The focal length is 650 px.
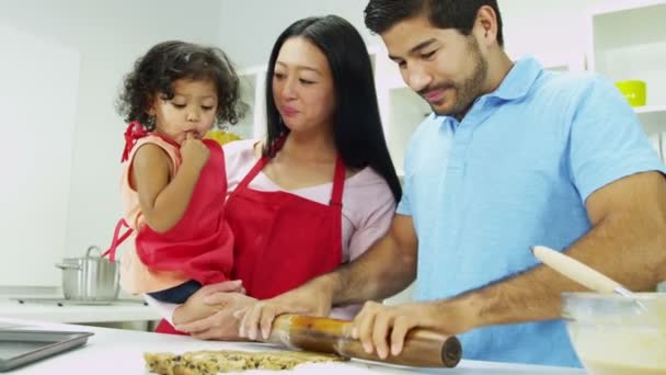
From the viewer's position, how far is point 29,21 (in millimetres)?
2781

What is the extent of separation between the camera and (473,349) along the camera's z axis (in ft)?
3.78

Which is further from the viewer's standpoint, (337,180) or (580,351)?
(337,180)

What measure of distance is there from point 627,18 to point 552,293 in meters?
1.67

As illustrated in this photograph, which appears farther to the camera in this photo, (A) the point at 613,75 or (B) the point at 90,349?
(A) the point at 613,75

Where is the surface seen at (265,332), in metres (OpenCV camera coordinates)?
(-0.11, 0.23, 1.02)

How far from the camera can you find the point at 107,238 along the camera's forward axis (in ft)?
9.89

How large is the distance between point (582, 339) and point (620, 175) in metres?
0.44

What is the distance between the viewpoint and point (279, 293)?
142cm

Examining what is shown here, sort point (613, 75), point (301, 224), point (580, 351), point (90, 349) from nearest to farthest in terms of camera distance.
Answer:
point (580, 351) < point (90, 349) < point (301, 224) < point (613, 75)

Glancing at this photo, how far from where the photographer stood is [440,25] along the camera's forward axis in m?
1.24

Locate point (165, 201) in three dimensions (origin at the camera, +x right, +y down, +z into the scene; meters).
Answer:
(-0.32, 0.03, 1.25)

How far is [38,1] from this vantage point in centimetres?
283

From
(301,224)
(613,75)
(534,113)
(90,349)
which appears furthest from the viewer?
(613,75)

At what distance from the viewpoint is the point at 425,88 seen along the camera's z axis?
1269 mm

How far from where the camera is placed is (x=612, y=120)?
1078mm

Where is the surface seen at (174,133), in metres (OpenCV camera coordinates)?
(-0.34, -0.12, 1.38)

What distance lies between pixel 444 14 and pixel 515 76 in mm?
182

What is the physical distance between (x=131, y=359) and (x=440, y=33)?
2.65 ft

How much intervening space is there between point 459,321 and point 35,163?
2.28 meters

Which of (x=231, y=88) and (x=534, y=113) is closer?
(x=534, y=113)

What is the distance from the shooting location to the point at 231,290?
1302 mm

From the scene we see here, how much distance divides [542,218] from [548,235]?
0.10 ft
